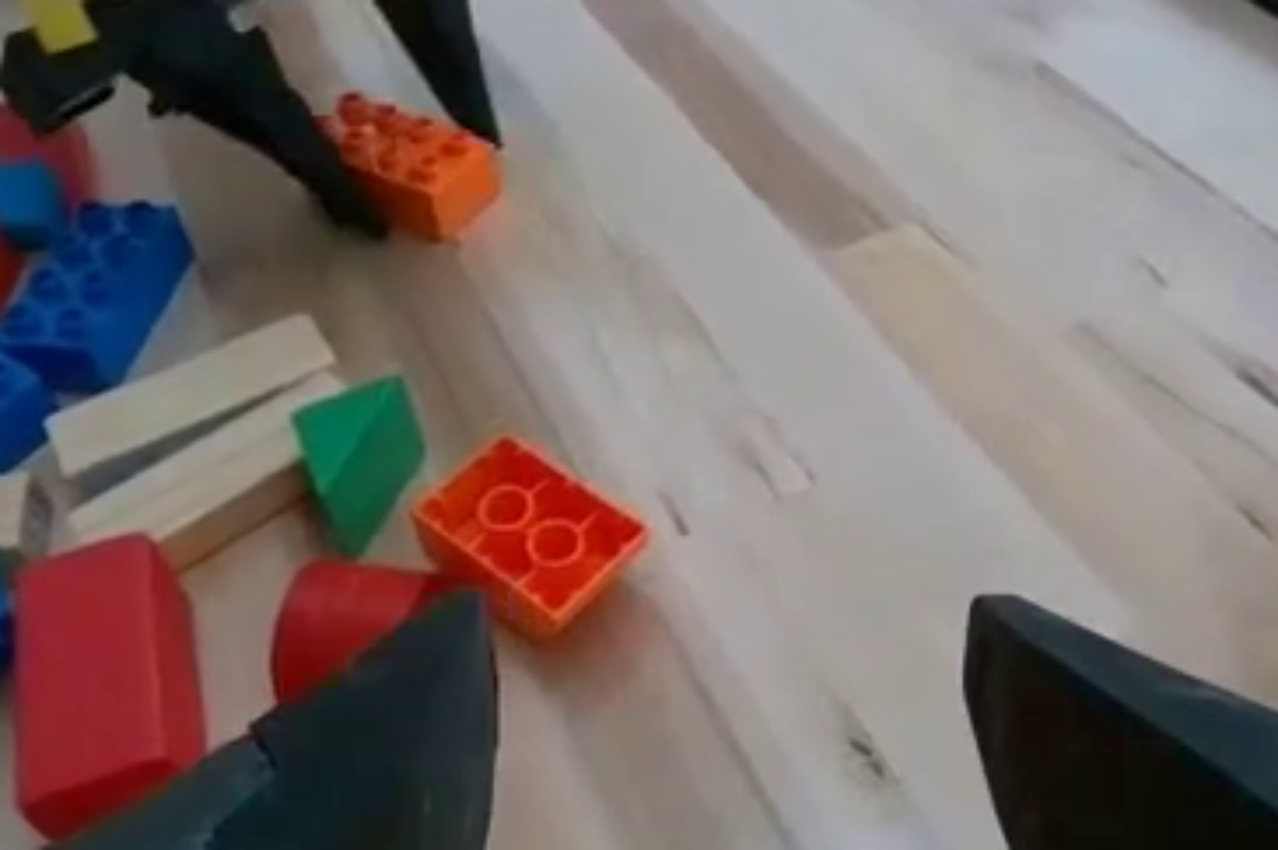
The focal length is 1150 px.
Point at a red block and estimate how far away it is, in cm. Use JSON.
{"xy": [110, 722], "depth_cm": 22.6}
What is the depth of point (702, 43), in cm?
44.1
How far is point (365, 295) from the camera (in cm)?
35.4
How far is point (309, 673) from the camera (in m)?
0.25
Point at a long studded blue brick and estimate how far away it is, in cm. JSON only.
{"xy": [85, 309], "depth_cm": 32.1}
